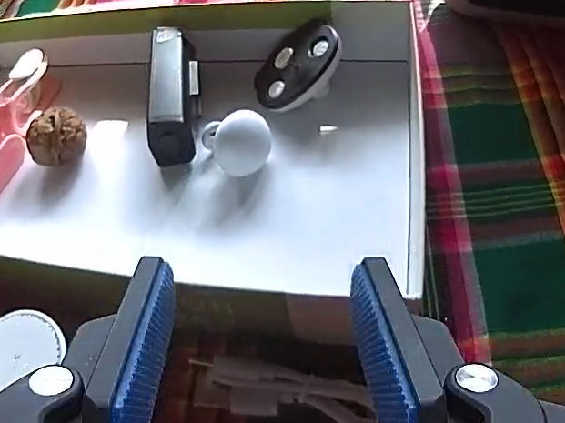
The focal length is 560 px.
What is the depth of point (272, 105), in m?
0.243
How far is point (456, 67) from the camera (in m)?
0.258
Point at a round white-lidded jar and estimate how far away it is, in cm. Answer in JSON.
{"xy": [16, 346], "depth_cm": 15.3}
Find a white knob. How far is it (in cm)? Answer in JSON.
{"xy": [244, 143], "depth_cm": 21.7}
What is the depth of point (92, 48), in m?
0.292
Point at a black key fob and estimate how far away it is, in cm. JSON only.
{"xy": [298, 65], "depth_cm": 24.1}
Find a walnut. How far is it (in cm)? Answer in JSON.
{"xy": [57, 136], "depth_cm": 23.2}
